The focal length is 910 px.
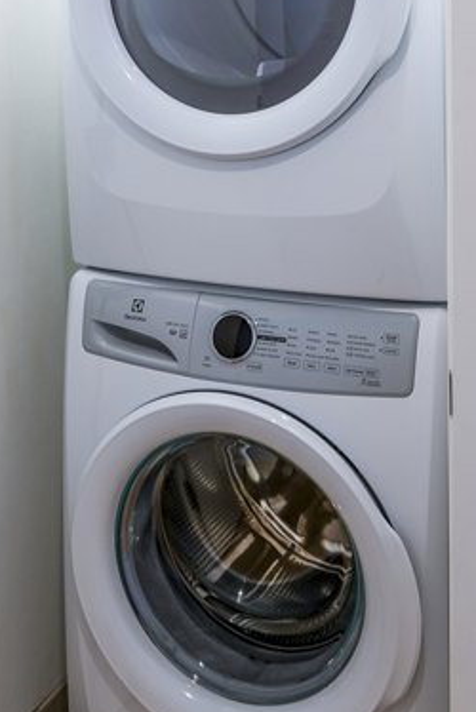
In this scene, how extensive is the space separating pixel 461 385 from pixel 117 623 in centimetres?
74

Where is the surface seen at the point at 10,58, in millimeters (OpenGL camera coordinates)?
(-409, 535, -1565)

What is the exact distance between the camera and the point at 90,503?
1.51 metres

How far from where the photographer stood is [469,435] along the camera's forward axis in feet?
3.77

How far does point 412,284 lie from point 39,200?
0.79 meters

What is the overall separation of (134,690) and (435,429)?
0.67m

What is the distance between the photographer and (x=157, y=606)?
1603mm

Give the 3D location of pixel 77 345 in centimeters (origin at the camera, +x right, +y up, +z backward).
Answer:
(-27, 2, -152)

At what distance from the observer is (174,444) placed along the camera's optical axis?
148 cm

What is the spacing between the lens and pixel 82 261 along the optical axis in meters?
1.51

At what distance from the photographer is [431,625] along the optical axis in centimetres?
135

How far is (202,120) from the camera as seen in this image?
4.36 feet

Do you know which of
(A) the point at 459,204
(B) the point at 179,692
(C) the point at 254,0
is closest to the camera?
(A) the point at 459,204

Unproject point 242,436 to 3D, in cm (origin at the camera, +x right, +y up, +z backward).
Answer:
(1, -12, -140)

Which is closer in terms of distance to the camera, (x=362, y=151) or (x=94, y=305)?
(x=362, y=151)

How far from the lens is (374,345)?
51.5 inches

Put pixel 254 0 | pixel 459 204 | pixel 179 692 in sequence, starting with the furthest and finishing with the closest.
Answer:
pixel 179 692 → pixel 254 0 → pixel 459 204

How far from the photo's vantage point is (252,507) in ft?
5.17

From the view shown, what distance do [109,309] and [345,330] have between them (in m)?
0.40

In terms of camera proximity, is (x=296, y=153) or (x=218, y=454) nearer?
(x=296, y=153)

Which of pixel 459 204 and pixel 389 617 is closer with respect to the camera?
pixel 459 204

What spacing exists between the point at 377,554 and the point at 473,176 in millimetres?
552

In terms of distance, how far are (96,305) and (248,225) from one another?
31cm
